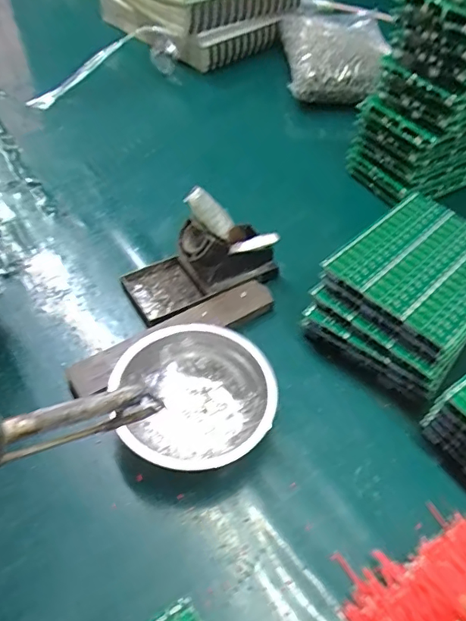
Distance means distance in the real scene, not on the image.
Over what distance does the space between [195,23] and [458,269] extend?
58.2cm

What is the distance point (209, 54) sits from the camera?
2.676 ft

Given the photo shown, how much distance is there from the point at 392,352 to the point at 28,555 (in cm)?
31.1

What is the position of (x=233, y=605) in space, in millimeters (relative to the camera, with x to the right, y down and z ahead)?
(0, 195, 336)

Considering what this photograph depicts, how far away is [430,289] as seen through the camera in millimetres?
428

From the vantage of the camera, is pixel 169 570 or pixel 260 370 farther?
pixel 260 370

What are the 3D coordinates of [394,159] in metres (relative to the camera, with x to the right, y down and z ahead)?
(0.188, -0.176, 0.594)

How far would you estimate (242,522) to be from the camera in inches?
14.66

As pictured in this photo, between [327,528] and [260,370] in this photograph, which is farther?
[260,370]

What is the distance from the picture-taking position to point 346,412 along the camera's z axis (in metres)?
0.439

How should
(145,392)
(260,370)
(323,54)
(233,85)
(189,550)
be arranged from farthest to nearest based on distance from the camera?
(233,85) > (323,54) > (260,370) > (189,550) > (145,392)

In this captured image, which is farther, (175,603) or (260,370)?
(260,370)

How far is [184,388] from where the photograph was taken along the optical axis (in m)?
0.442

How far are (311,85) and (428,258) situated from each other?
40.4 centimetres

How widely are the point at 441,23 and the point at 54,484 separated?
21.20 inches

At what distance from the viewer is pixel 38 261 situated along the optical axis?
0.528 metres

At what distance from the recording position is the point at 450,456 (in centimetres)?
41.0

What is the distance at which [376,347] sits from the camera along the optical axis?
43.1 cm

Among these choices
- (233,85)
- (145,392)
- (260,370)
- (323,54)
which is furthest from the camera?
(233,85)

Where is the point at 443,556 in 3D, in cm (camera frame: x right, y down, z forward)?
(14.2, 16.6, 34.4)

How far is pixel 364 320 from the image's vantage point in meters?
0.435

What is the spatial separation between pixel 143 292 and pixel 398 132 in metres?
0.335

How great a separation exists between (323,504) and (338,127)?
1.977 ft
